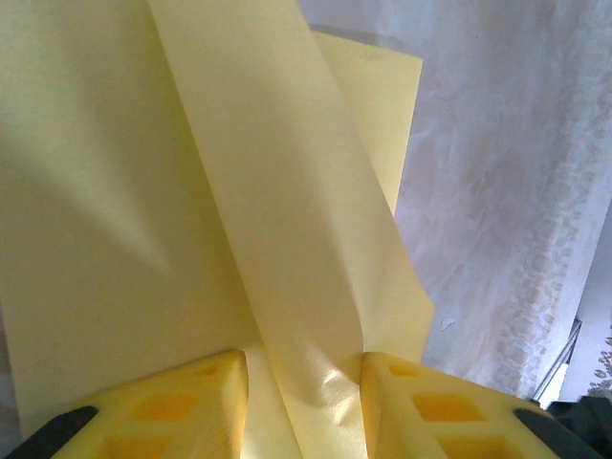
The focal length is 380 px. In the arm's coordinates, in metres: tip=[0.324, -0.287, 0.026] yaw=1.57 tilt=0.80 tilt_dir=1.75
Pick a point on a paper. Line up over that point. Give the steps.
Paper: pixel (287, 191)
Spot straight below the gripper: (289, 360)
Error right in the image: about 0.002 m
Error up in the image: about 0.044 m
Image right, in the arm's axes = (cos(yaw), sin(yaw)) = (cos(1.57), sin(1.57)) = (0.001, 1.000)
Image up, in the arm's axes = (-sin(yaw), cos(yaw)) = (-1.000, 0.001)
Move = error right * image right + error up * image up = 0.002 * (0.001, 1.000) + 0.044 * (-1.000, 0.001) = (-0.044, 0.002) m
Target = tip + move = (0.324, -0.287) + (-0.044, 0.002) = (0.280, -0.285) m
Distance to move = sqrt((-0.044)^2 + 0.002^2) = 0.044 m
Lined up before the move (within 0.02 m)? 0.044 >= 0.02, so no
